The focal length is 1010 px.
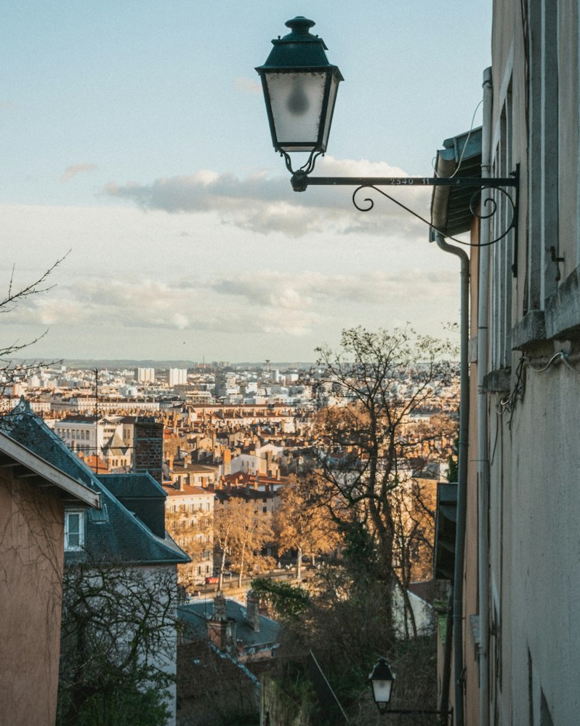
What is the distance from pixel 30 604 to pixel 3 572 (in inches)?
27.3

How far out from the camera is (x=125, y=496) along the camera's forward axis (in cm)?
2245

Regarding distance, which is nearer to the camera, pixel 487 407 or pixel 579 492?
pixel 579 492

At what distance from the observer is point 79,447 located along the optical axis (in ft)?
86.1

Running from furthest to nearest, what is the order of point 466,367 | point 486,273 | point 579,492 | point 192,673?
point 192,673 → point 466,367 → point 486,273 → point 579,492

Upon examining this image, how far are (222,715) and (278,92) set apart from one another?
2279 cm

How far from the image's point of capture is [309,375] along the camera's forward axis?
31551 millimetres

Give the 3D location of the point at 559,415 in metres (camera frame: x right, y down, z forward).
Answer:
(0.96, 0.19, 3.59)

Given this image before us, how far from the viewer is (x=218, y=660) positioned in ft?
92.4

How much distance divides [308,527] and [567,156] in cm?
2843

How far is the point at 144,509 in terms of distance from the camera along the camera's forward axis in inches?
889

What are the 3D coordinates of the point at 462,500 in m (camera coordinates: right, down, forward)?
(1.65, 1.31, 9.59)

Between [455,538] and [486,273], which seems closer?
[486,273]

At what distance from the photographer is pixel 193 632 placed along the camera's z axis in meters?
16.5

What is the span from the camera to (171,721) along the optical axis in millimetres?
20761

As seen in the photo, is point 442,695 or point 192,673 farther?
point 192,673

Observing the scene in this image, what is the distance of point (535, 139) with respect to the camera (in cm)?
434

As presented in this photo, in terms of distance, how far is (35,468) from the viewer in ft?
25.8

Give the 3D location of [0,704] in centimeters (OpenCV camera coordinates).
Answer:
(-226, 267, 781)

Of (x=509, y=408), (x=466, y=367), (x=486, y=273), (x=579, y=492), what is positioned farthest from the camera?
(x=466, y=367)

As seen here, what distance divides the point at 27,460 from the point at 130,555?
13.5m

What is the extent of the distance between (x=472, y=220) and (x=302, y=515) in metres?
19.8

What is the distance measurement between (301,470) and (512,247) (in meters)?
24.6
